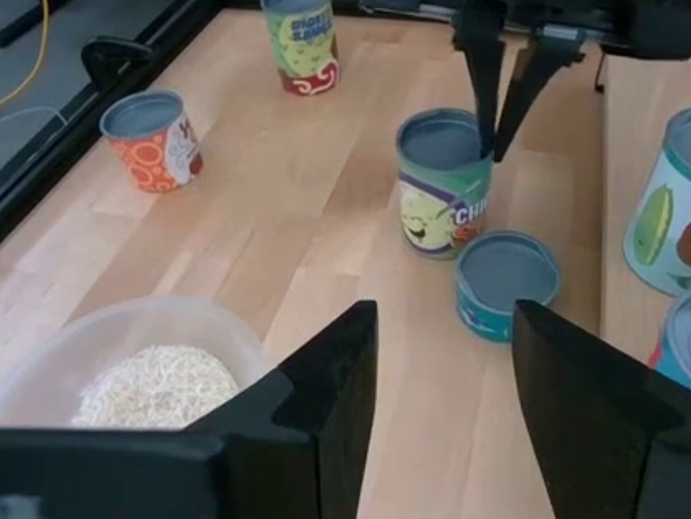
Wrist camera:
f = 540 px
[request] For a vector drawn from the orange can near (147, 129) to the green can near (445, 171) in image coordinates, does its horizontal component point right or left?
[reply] right
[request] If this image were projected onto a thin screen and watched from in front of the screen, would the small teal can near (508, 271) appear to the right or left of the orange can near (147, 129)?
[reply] right
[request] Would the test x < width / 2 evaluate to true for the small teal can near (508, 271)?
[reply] no
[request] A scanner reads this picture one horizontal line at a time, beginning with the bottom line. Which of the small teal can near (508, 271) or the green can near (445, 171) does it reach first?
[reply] the small teal can
